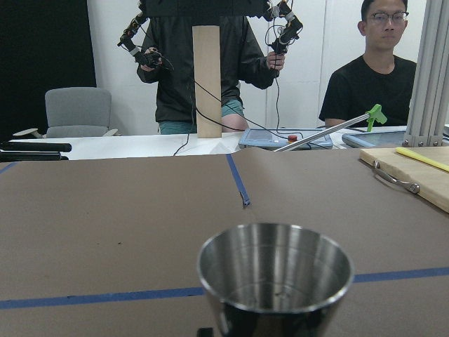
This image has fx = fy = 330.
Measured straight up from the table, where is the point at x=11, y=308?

about 0.0 centimetres

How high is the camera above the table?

about 17.9 centimetres

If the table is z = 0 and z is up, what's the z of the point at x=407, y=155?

about 2.0 centimetres

